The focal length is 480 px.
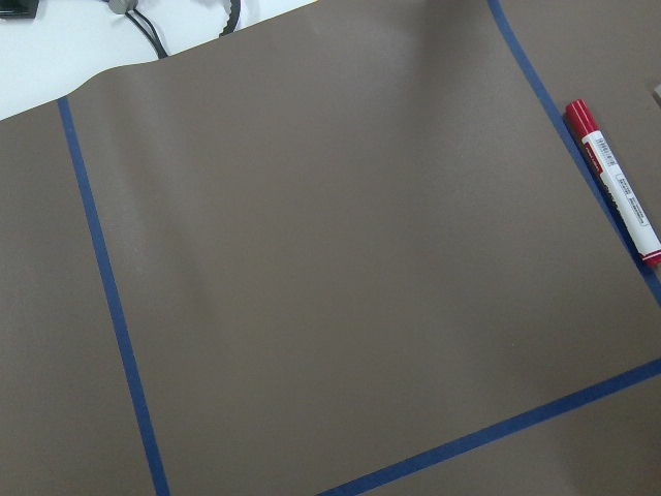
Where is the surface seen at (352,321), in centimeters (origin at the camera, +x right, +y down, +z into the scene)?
(1.7, 5.6, 37.5)

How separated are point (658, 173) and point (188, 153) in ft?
1.29

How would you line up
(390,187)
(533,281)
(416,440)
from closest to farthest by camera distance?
1. (416,440)
2. (533,281)
3. (390,187)

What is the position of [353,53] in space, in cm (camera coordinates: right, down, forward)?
(2.1, -17.9, 43.5)

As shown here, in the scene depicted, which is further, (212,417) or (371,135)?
(371,135)

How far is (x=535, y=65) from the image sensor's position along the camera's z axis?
419 millimetres

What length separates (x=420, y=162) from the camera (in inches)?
15.90

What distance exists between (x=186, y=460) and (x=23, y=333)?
0.567 ft

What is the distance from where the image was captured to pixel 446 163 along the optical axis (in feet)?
1.32

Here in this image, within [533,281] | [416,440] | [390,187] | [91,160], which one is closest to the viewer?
[416,440]

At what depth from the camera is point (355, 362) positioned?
0.37m

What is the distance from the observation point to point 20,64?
1.911 ft

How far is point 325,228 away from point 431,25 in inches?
8.42

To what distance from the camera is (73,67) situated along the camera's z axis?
0.58m

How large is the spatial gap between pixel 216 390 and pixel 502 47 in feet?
1.25

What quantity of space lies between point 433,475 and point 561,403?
10.7 centimetres

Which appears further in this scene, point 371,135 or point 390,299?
point 371,135

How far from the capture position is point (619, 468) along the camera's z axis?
1.099ft

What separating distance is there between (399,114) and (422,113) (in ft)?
0.07

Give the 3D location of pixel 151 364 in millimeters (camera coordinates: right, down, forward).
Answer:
(-141, 90, 378)

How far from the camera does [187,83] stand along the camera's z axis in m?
0.44

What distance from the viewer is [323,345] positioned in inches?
14.64
